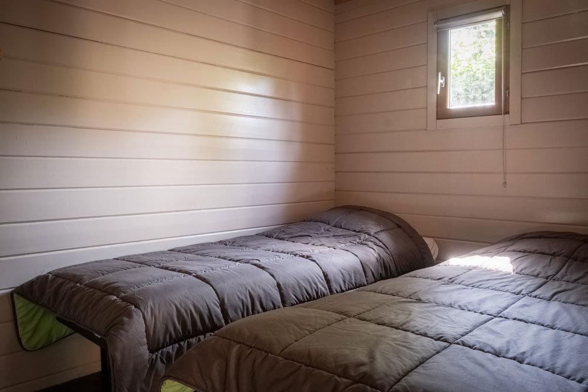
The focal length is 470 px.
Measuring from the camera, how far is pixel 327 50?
380 centimetres

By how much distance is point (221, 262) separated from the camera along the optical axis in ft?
7.38

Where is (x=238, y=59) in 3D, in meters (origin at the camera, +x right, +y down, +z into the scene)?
(-0.36, -0.89, 3.10)

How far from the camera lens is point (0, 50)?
2.08 m

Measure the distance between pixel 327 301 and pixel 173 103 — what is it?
5.19 ft

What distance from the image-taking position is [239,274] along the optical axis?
81.4 inches

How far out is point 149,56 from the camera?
262 cm

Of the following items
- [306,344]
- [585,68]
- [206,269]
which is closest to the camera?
[306,344]

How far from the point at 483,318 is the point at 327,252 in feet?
3.64

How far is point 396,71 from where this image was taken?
3.48 metres

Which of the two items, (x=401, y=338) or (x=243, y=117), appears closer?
(x=401, y=338)

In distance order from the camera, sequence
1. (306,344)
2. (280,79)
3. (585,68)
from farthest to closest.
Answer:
(280,79), (585,68), (306,344)

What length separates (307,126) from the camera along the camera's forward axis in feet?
11.9

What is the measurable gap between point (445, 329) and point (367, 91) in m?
2.55

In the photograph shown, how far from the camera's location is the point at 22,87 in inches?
84.7

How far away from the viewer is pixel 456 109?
317 cm

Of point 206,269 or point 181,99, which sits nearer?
point 206,269

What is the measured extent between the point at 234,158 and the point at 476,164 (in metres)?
1.59

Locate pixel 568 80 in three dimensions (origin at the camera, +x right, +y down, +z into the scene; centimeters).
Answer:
(159, -67, 273)

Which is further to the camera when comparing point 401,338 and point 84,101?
point 84,101

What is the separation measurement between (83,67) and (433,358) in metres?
2.09

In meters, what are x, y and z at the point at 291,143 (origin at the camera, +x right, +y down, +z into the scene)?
(-0.02, -0.39, 3.51)

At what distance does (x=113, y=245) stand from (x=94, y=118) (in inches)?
26.0
